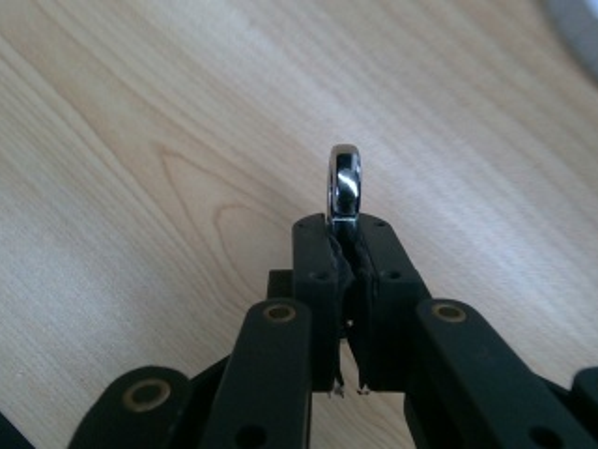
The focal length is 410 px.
1. Depth to the surface at 210,206, please.
140 millimeters
2. What distance separates the surface at 126,229 from the surface at 184,141?
36 millimeters
3. What is the depth value of the surface at 529,42?
143 millimeters
4. At what distance from the camera does the surface at 126,229 appear?
140 millimeters
5. I need the actual distance from the surface at 10,174 to the surface at 427,57, not the on-screen one.
152 millimeters
6. How far does the surface at 10,174 lie from the point of view of this shot?
142 millimeters
